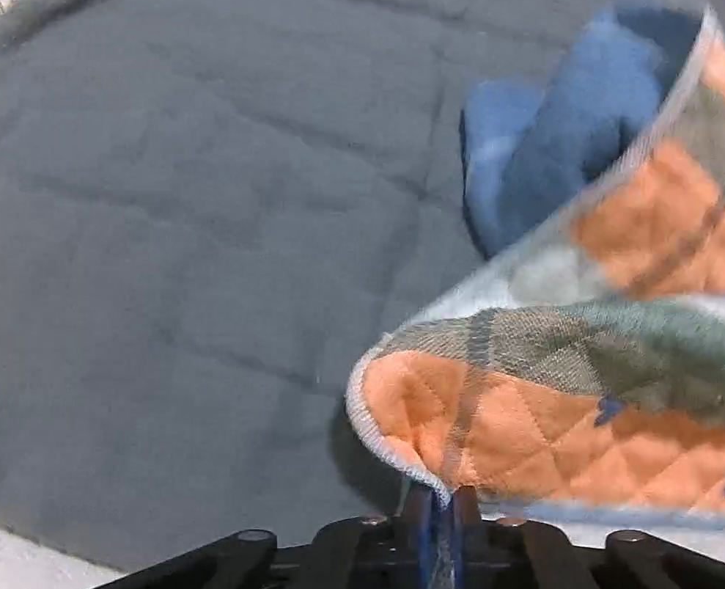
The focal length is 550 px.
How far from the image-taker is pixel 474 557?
3.59 inches

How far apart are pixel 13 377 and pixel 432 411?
0.13 meters

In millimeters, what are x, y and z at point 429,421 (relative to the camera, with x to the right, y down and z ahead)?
(18, 35, 147)

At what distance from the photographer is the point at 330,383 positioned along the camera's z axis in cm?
17.8

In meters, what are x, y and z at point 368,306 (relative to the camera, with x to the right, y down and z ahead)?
(0.002, 0.004, 0.194)

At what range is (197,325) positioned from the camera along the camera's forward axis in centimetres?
17.5

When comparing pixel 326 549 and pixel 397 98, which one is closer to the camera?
pixel 326 549

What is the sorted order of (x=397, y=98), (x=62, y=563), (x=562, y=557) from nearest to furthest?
(x=562, y=557) < (x=62, y=563) < (x=397, y=98)

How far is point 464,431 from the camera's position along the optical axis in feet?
0.48

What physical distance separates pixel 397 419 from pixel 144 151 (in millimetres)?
149

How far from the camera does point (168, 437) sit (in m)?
0.16

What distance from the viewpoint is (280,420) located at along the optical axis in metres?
0.17

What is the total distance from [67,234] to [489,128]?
0.19m

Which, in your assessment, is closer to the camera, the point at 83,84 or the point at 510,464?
the point at 510,464

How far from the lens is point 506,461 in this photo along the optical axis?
0.485 ft

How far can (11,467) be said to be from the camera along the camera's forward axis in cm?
13.7

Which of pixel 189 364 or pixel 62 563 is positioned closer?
pixel 62 563

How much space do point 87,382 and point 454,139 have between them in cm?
19.4

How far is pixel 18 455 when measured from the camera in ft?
0.46

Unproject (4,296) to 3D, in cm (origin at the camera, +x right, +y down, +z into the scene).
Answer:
(-12.4, -0.3, 15.9)

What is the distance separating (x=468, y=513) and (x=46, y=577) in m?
0.13

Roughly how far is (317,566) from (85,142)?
0.20m

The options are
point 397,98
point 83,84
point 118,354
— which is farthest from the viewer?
point 397,98
